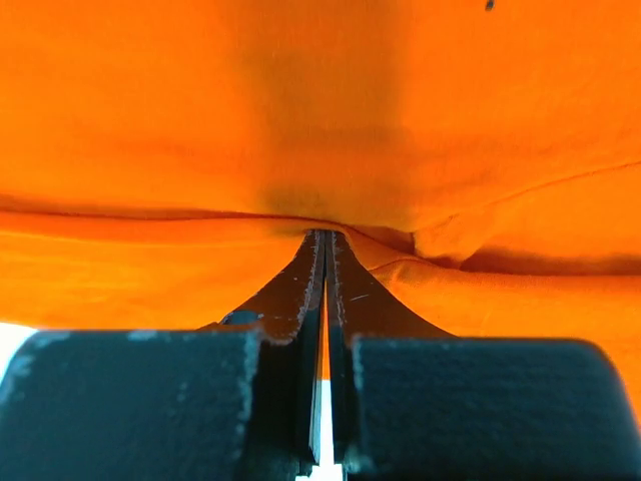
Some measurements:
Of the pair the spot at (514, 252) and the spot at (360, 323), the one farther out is the spot at (514, 252).
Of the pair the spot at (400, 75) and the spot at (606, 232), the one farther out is the spot at (606, 232).
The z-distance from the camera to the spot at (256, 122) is 5 inches.
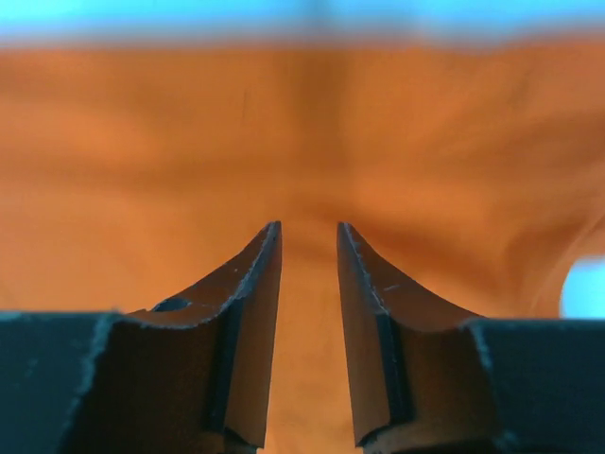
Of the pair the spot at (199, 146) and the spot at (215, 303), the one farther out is the spot at (199, 146).
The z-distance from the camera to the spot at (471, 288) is 9 inches.
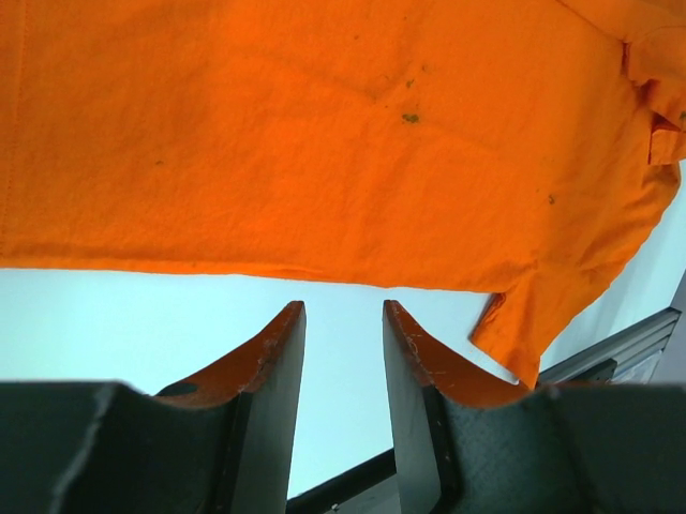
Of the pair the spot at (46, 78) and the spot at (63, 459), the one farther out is the spot at (46, 78).
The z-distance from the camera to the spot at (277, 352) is 4 inches.
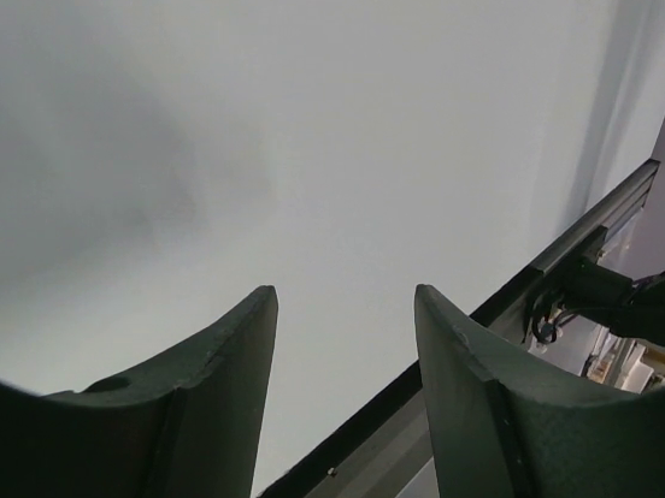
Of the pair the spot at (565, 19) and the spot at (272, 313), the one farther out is the spot at (565, 19).
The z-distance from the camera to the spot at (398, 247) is 11 inches.
